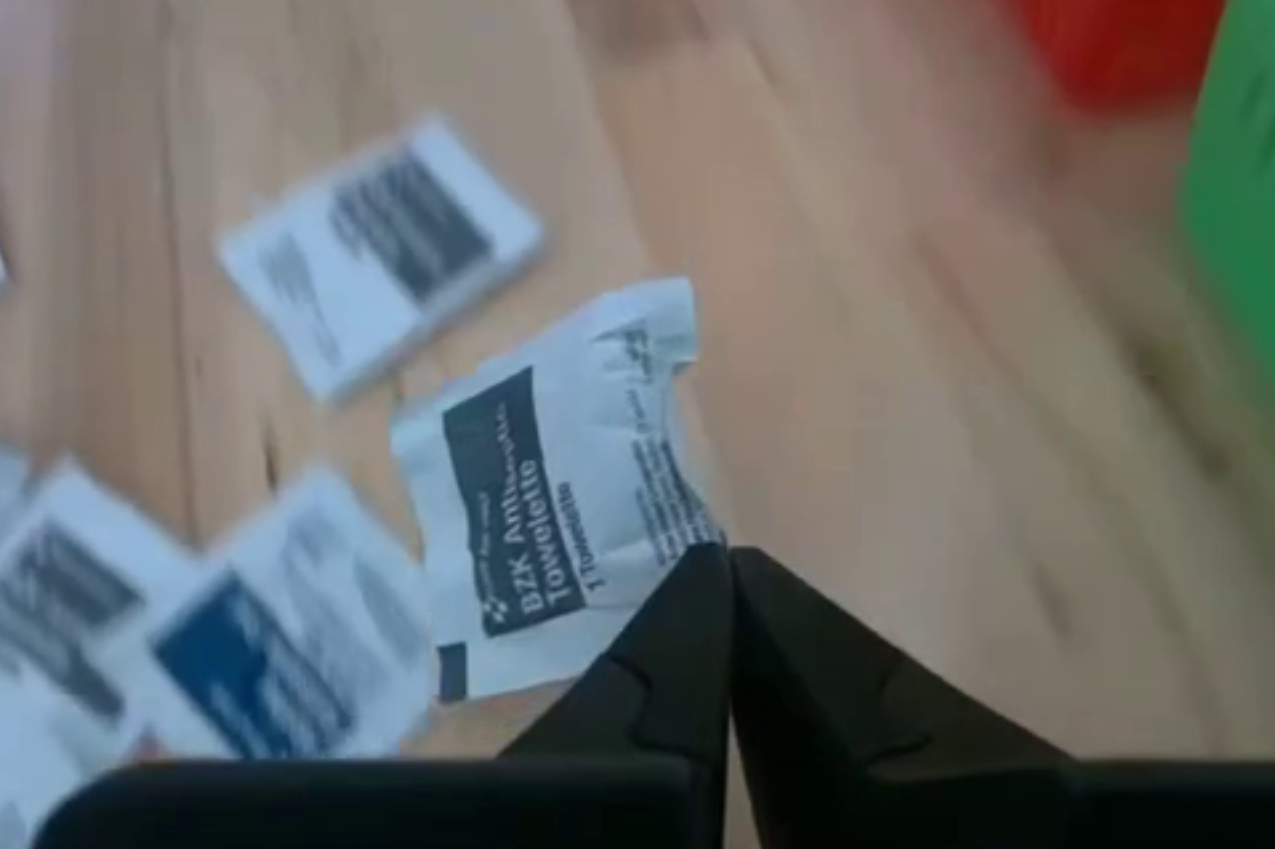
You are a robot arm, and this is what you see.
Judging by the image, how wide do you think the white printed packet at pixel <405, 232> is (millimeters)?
56 mm
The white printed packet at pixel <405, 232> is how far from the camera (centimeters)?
18.3 cm
